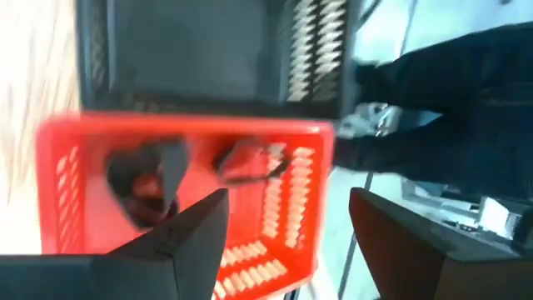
Along the gripper's own axes, the red basket @ x=276, y=207 is offset from the fingertips by 0.4 centimetres left, 5.8 centimetres down and 9.0 centimetres forward.
To line up with the black basket @ x=254, y=61, the gripper must shift left.
Looking down the gripper's axis, the fingertips are behind the black basket @ x=254, y=61 by 11.5 centimetres.
